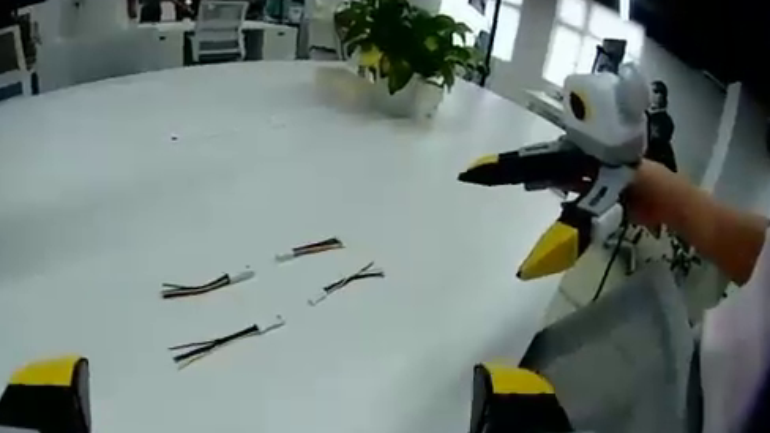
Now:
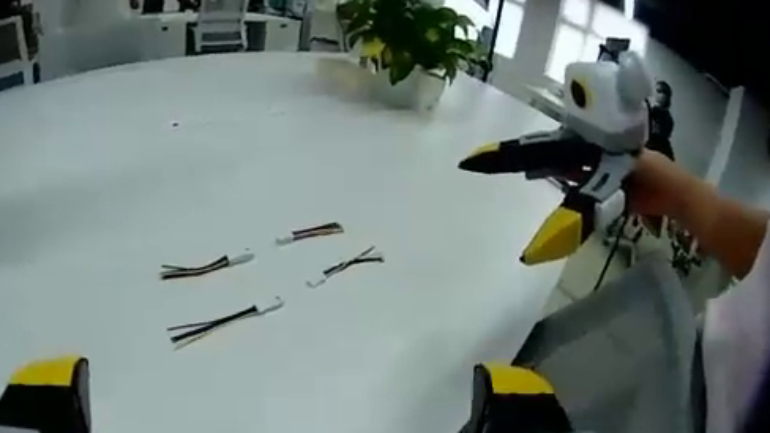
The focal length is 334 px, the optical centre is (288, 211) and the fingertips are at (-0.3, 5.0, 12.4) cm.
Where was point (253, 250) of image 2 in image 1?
[253, 267]
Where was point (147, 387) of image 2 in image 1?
[150, 405]
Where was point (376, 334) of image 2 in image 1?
[377, 350]
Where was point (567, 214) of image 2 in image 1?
[564, 229]
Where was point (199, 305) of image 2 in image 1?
[200, 324]
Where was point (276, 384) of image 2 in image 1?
[279, 402]
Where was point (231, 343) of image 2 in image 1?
[233, 362]
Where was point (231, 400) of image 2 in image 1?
[234, 418]
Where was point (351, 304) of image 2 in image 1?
[352, 321]
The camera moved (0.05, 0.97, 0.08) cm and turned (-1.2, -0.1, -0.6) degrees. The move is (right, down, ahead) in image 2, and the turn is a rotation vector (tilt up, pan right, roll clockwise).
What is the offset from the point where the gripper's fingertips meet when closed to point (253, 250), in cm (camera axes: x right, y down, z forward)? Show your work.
Same point in image 1: (253, 267)
Lens distortion: small
With the camera's turn undone = (253, 267) rotated by (1.2, 0.1, 0.6) degrees = (253, 259)
Shift in y = 259 − 250 = 9 px, too small to triangulate
Depth by eye ≈ 33.3 cm
Right of the camera = (x − centre x) × depth / focal length = (253 − 288) × 33.3 / 334 = -3.5 cm
Down from the camera = (y − centre y) × depth / focal length = (250 − 211) × 33.3 / 334 = 3.9 cm
From the fingertips = (right, down, depth) − fingertips = (-3.5, 3.9, 33.3) − (-0.3, 5.0, 12.4) = (-3.2, -1.1, 20.9) cm
Between the fingers? no
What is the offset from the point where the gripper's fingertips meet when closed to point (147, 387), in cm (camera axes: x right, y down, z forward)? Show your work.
Same point in image 1: (150, 405)
Lens distortion: too large to triangulate
Depth by eye ≈ 20.3 cm
Right of the camera ≈ -10.3 cm
Down from the camera ≈ 12.9 cm
From the fingertips = (right, down, depth) − fingertips = (-10.3, 12.9, 20.3) − (-0.3, 5.0, 12.4) = (-10.0, 7.9, 7.9) cm
Between the fingers? no
